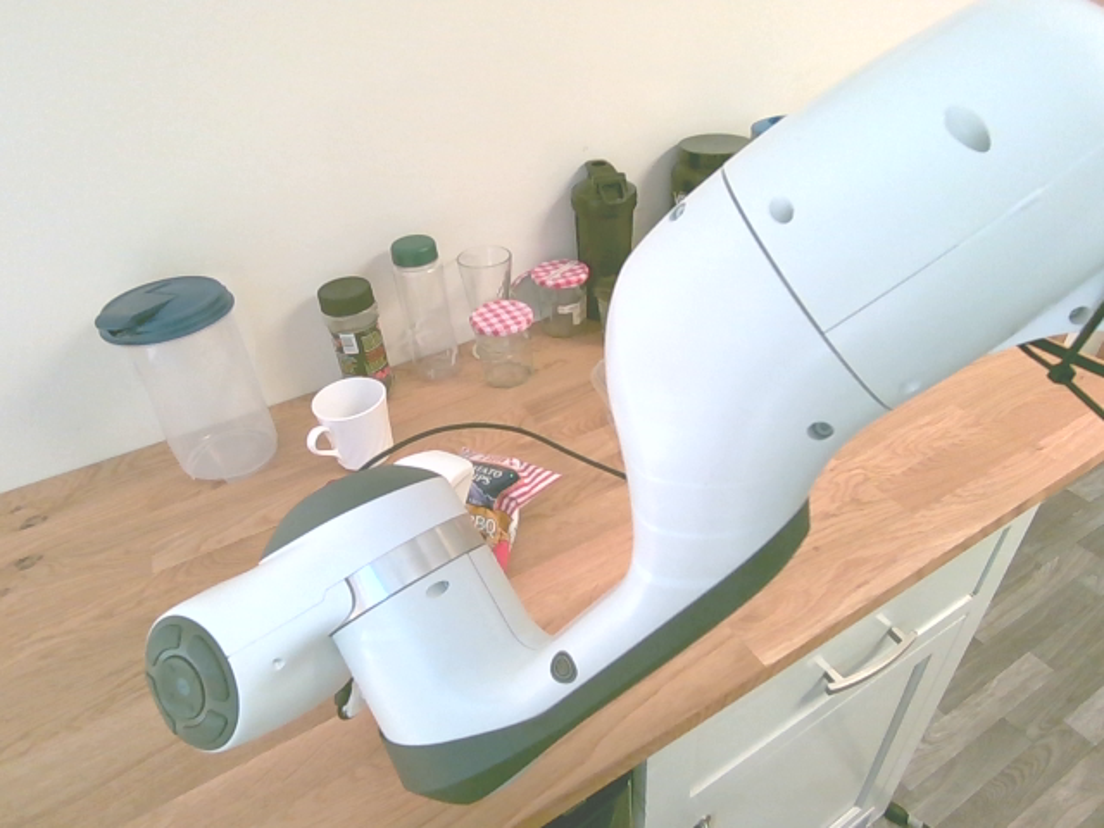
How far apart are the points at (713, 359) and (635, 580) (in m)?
0.100
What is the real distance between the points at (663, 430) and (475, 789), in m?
0.208
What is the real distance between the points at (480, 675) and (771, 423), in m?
0.197
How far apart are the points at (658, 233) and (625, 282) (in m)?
0.020
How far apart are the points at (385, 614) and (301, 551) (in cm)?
5.5
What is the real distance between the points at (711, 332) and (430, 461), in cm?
34.4
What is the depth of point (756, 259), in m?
0.202
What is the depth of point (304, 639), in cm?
32.9
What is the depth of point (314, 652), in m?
0.348
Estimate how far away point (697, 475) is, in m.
0.232
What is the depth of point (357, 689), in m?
0.501
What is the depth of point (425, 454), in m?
0.533
